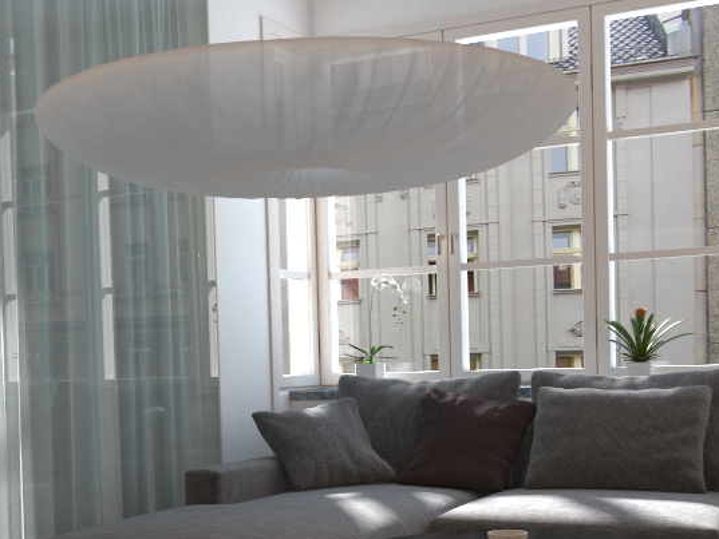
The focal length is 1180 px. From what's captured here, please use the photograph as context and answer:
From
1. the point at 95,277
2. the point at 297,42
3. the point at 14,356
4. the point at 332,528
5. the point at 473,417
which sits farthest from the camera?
the point at 473,417

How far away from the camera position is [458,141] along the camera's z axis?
2.99m

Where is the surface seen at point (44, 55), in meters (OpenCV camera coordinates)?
(-1.08, -0.73, 4.14)

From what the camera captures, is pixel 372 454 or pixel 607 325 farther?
pixel 607 325

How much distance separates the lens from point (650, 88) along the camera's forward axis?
60.7m

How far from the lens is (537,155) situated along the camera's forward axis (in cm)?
6357

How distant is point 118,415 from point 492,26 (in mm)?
2551

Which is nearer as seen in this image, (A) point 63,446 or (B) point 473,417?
(A) point 63,446

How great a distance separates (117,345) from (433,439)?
1.30 m

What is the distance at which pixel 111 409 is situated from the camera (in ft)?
14.2

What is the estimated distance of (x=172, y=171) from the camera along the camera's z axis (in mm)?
3142

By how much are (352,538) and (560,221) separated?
6019 cm

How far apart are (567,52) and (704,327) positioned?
15.8 m

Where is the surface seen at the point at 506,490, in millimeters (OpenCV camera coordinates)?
(577, 863, 4599)

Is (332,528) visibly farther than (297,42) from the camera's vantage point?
Yes

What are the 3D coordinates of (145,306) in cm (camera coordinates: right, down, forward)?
(-83, 14, 457)

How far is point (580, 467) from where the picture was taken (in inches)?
173

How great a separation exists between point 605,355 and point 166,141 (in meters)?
2.94

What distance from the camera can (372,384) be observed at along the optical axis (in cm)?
511

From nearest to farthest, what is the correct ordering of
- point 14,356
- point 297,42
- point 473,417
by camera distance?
point 297,42 → point 14,356 → point 473,417

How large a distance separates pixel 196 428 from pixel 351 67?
2530mm

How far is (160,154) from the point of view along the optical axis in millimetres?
2986

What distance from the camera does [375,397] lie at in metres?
5.04
